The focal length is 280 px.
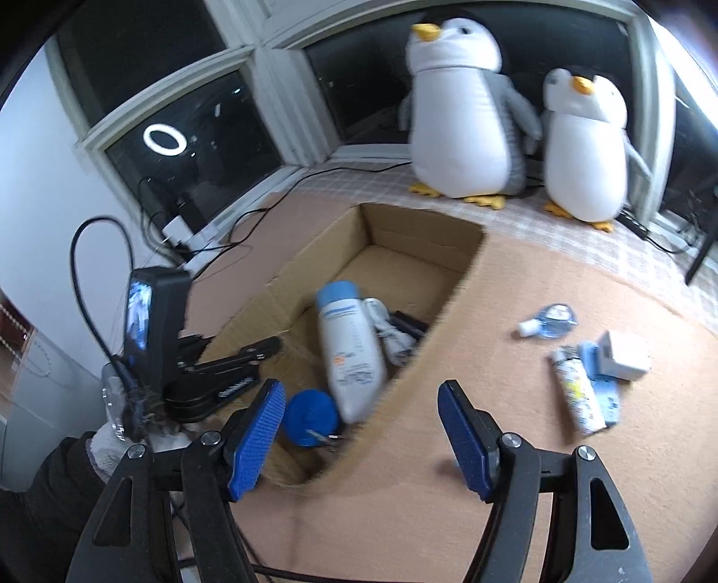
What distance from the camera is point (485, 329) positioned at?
23.5 centimetres

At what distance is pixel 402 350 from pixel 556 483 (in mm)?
176

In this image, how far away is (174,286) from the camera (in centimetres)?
14.7

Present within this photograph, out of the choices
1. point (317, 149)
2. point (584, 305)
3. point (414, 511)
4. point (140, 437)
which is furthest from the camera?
point (317, 149)

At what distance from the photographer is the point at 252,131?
1.752 feet

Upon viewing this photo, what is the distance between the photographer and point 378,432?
19.2cm

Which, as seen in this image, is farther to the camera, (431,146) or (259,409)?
(431,146)

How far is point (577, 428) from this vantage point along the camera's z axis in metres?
0.153

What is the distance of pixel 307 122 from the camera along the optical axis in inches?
21.38

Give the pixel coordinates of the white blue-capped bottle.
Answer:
[348, 345]

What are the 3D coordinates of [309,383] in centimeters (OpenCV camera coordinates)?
(-4.7, 6.7, 25.0)

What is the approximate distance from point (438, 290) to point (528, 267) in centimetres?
10.8

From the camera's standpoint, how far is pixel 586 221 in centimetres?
27.1

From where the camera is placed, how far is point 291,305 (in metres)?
0.296

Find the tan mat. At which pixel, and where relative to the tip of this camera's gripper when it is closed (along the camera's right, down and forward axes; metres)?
(448,506), offset (0.063, 0.105, 0.027)

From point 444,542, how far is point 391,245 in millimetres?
309

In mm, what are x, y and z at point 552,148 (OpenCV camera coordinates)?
(239, -204, 239)

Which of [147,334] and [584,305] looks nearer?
[147,334]

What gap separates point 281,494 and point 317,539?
5.2 cm
